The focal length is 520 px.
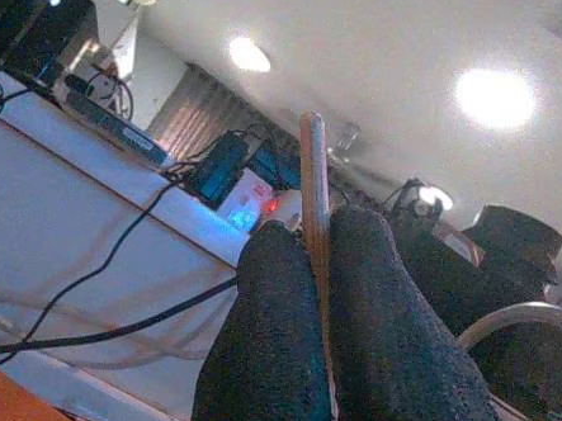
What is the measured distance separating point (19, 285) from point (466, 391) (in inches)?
18.41

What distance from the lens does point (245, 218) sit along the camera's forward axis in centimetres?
54.3

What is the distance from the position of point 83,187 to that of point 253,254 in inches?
16.05

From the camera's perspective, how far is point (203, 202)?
53.2 cm

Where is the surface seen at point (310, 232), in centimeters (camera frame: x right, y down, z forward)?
(0.6, 0.4, 9.8)

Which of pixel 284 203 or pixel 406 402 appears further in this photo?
pixel 284 203

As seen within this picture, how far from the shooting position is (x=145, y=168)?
458 millimetres

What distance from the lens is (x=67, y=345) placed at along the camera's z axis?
428 millimetres

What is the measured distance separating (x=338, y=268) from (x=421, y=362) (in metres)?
0.03

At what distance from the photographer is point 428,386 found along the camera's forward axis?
2.36 inches

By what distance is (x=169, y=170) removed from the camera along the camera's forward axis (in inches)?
18.54

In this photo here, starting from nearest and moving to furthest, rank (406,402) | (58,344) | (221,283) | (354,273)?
(406,402) → (354,273) → (58,344) → (221,283)

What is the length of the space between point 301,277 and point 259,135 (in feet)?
1.65

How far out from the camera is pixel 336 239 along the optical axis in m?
0.09

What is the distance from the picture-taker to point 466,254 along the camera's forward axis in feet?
2.24

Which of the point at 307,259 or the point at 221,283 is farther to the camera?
the point at 221,283

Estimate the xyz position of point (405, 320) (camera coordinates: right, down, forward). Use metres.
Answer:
(0.016, 0.015, 0.068)

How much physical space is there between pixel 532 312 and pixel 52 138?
0.46m

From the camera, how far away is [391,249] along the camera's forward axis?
0.09 metres

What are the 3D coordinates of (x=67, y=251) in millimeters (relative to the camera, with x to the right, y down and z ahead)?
(-192, 38, 460)

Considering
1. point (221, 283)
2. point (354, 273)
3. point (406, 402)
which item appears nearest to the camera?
point (406, 402)
